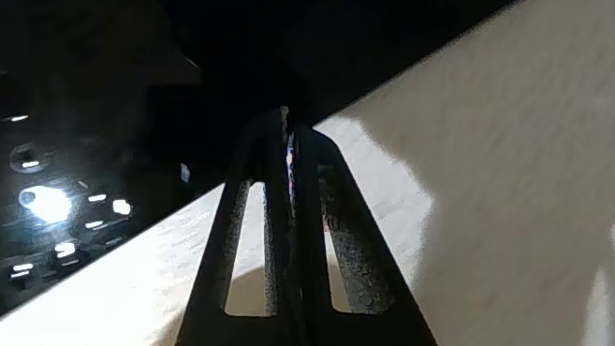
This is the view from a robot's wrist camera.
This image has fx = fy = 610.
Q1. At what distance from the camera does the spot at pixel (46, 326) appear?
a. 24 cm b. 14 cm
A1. a

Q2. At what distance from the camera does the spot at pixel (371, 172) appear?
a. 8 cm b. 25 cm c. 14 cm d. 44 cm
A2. b

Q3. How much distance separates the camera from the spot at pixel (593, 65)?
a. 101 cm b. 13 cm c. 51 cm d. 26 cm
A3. d

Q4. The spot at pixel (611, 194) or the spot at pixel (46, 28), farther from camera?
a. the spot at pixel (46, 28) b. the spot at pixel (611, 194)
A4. b

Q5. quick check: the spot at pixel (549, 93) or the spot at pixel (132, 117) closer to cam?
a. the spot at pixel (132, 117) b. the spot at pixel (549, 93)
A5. a

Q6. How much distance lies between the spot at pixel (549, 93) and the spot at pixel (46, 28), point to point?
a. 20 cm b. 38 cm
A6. a

